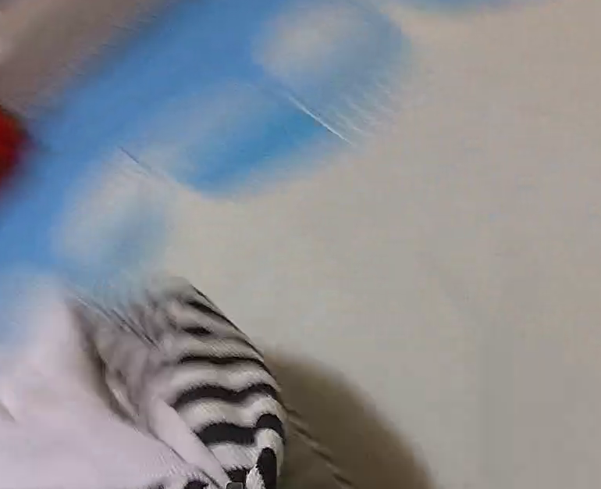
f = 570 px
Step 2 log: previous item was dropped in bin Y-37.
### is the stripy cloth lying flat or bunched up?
It's bunched up, with its stripes curving over the folds.

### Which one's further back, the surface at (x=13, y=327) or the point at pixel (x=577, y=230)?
surface at (x=13, y=327)

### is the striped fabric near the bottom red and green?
No, black and white.

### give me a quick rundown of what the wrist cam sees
A blurry blue shape with paler patches runs across the upper left, with a bit of red at the left edge. Below it are some pale fabric and a striped piece that casts a shadow. The rest is a plain, light greyish surface.

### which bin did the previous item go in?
The previous item went in bin Y-37.

